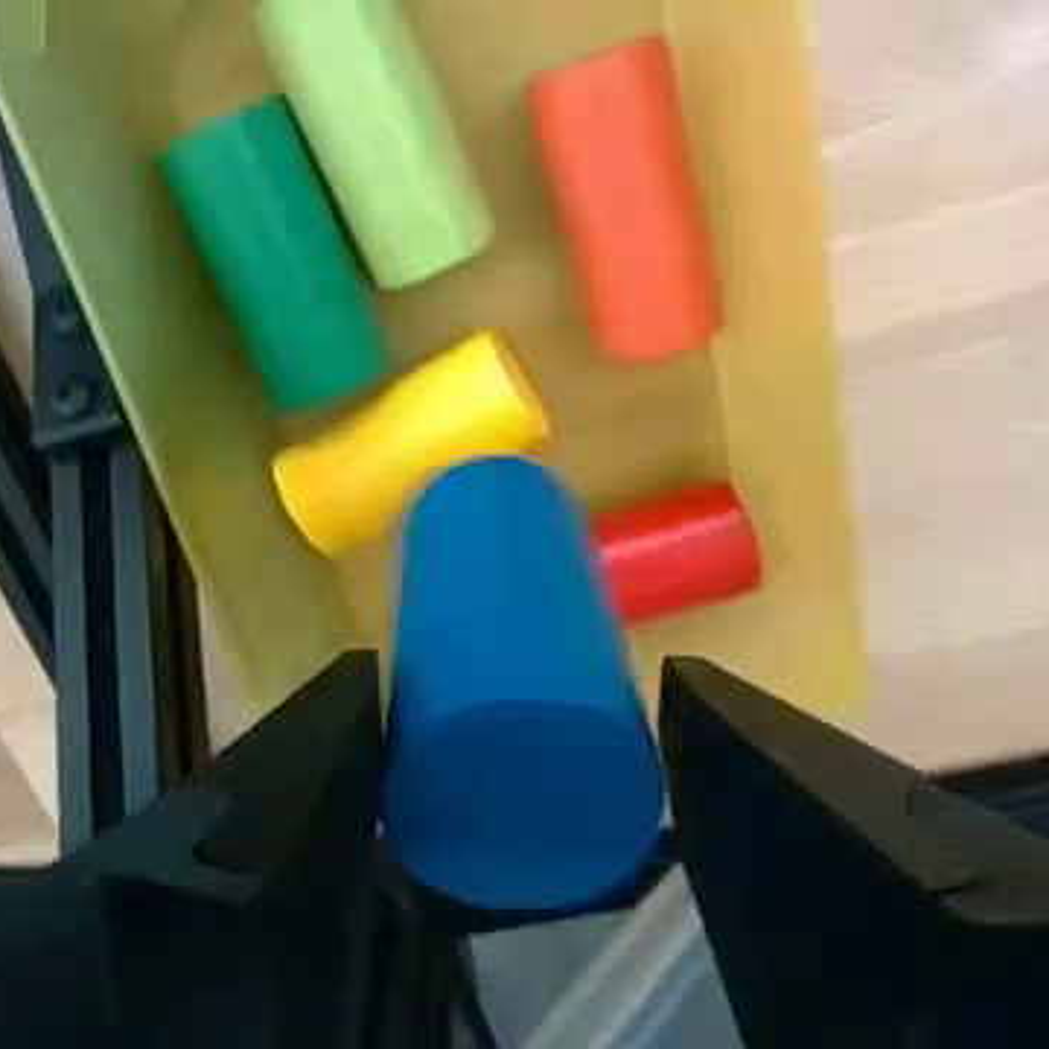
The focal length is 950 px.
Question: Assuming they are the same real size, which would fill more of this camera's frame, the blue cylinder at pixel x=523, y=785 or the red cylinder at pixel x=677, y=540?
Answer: the blue cylinder

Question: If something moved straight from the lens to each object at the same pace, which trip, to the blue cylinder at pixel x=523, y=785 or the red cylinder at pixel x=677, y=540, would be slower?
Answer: the red cylinder

